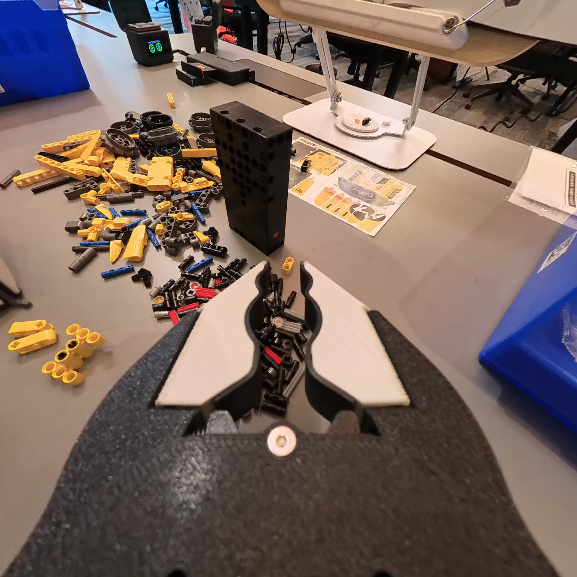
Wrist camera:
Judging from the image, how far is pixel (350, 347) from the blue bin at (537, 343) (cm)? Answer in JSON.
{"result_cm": 13.3}

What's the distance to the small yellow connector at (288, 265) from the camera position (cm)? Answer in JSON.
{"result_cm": 21.7}

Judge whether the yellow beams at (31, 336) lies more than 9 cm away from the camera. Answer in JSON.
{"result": true}

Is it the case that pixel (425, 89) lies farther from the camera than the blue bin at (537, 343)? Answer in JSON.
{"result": true}

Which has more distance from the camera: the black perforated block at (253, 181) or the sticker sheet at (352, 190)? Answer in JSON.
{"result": "sticker sheet"}

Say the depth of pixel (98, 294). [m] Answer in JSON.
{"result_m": 0.194}

